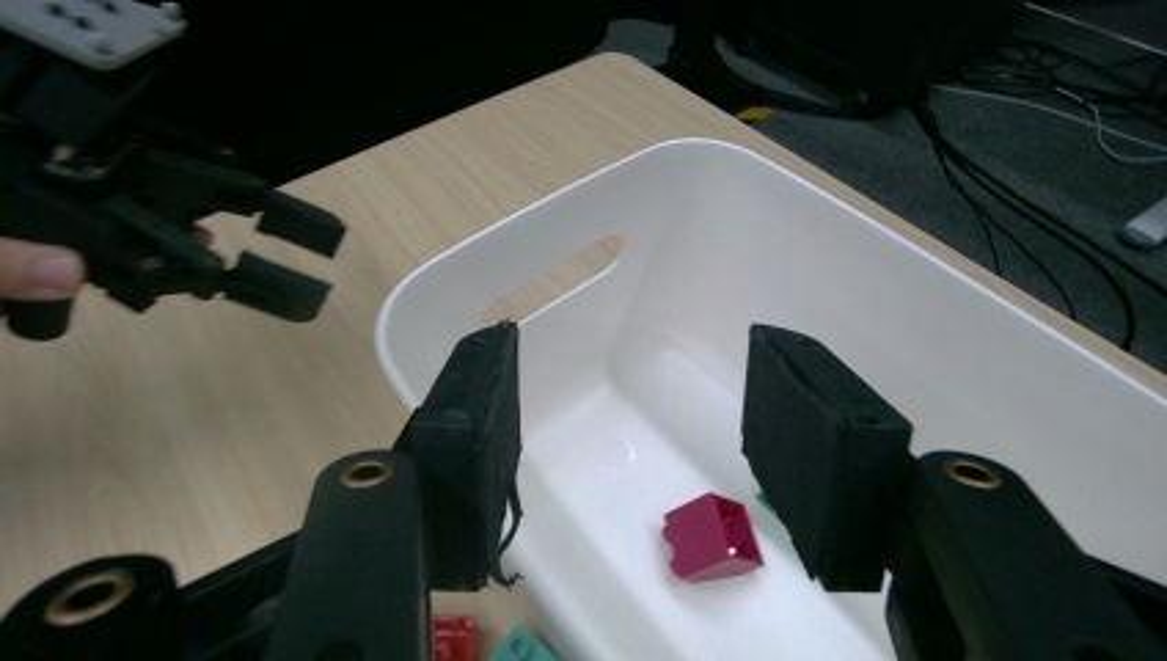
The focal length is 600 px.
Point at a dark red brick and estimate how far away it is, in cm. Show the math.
Position in the image: (711, 538)
Edge pixels: (699, 495), (719, 576)
Apparent span = sqrt((719 - 699)^2 + (576 - 495)^2) = 83 px
True span ≈ 3.7 cm
Depth = focal length * true span / apparent span = 600 * 3.7 / 83 = 26.7 cm
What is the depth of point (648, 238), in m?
0.299
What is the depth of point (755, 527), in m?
0.303
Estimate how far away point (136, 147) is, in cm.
25.1
